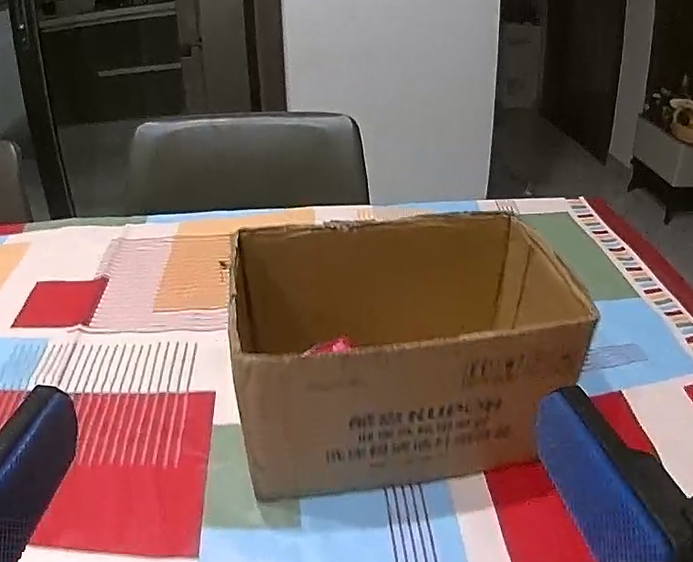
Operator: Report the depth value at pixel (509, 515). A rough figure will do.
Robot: Approx. 38 centimeters.
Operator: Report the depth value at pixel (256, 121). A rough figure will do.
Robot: Approx. 83 centimeters.
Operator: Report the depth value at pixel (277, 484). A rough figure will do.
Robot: Approx. 38 centimeters.
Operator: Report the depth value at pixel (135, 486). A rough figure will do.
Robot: Approx. 40 centimeters.
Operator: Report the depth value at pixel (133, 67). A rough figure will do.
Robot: Approx. 315 centimeters.
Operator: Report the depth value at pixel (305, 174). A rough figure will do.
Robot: Approx. 83 centimeters.
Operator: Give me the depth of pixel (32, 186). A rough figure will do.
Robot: Approx. 164 centimeters.
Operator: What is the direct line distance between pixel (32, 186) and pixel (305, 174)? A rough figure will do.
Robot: Approx. 128 centimeters.
